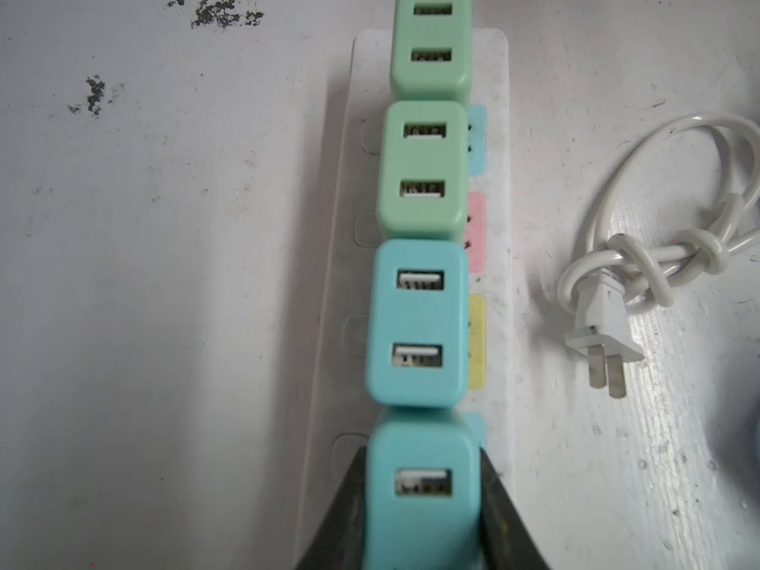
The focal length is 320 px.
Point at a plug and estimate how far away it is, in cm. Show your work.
Pixel: (600, 339)
Edge pixels: (569, 346), (629, 328)
Size in the image = √((629 - 569)² + (346 - 328)²) = 63 px
True size ≈ 2.5 cm
Distance = focal length × true size / size in the image = 320 × 2.5 / 63 = 12.7 cm
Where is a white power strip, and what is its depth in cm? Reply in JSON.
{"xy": [344, 408], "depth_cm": 12.1}
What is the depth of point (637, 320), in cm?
15.2
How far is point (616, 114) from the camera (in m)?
0.18
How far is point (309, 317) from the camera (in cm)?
16.0
